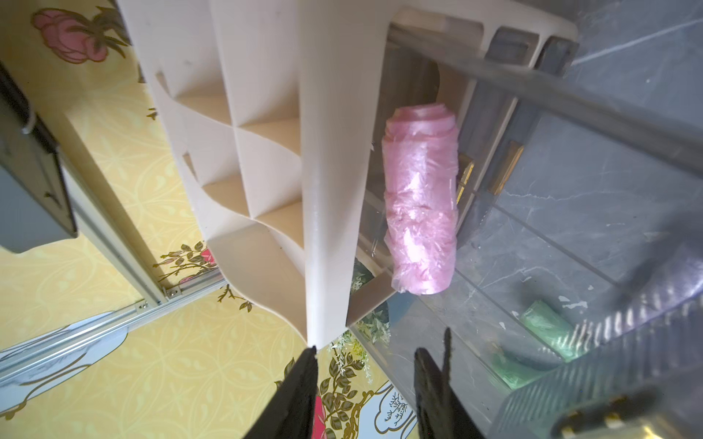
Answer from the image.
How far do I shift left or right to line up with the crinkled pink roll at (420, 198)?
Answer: 3.2 centimeters to the right.
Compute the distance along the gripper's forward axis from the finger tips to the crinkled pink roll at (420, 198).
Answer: 6.0 centimeters.
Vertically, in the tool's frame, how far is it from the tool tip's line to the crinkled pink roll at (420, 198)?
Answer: 3.9 centimeters up.
